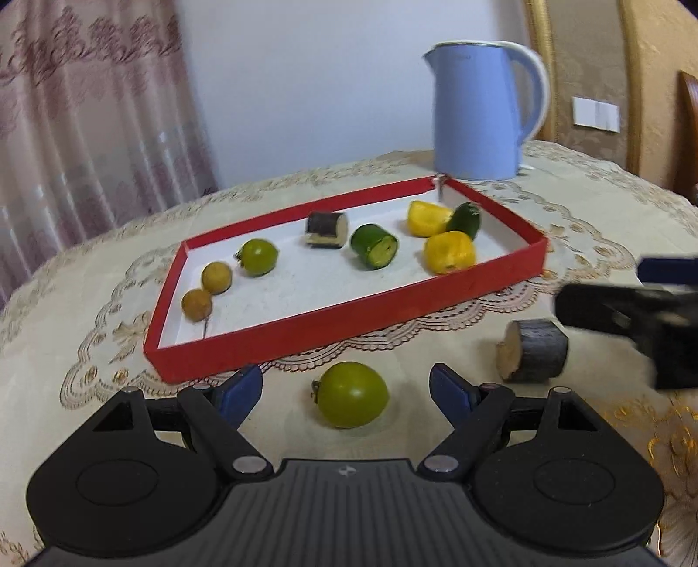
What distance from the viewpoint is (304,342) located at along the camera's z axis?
0.209 metres

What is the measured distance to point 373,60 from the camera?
3.170 ft

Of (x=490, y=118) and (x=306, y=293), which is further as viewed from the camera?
(x=490, y=118)

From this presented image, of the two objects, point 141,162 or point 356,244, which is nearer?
point 356,244

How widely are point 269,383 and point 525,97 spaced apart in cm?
107.2

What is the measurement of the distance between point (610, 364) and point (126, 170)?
4.010 feet

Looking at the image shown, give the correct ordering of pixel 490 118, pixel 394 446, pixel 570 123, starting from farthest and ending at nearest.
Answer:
pixel 570 123, pixel 490 118, pixel 394 446

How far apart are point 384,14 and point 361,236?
109.6 centimetres

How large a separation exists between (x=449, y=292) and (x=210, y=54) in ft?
4.373

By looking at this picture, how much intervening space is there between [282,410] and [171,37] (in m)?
1.465

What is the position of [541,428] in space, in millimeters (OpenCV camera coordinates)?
(49, 35, 66)

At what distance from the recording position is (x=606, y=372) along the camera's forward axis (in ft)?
0.504

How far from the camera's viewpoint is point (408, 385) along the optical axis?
0.599 feet

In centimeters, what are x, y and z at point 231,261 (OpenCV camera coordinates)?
(-12.3, -3.0, 33.4)

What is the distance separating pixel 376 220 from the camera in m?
0.365

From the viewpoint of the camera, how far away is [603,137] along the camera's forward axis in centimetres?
69.7

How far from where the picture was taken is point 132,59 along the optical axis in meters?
0.767

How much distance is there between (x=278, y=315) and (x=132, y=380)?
131 mm

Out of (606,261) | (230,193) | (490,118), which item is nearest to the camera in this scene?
(606,261)

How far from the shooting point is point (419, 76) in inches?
39.02

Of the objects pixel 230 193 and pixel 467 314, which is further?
pixel 230 193

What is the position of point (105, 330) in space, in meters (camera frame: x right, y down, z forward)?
(-0.250, 0.042, 0.269)

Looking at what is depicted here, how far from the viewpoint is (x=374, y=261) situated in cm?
27.1
